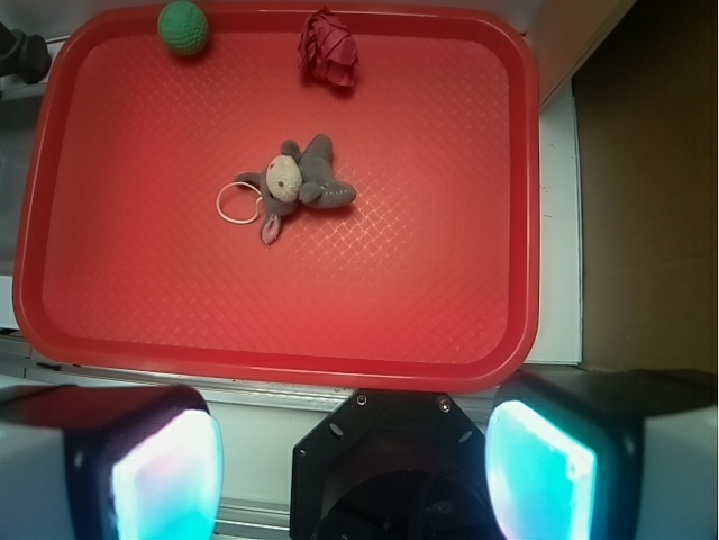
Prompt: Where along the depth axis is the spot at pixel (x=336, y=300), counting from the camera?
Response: It's about 11.7 inches away.

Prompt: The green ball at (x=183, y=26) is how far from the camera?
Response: Maybe 11.2 inches.

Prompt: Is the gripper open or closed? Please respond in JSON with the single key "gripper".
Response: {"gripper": "open"}

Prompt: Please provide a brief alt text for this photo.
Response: Plush toy and small objects on a red tray

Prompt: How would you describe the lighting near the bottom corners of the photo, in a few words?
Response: Bright, overexposed cyan-white glow

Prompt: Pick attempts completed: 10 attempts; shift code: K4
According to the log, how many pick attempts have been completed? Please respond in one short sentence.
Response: A total of 10 attempts have been completed.

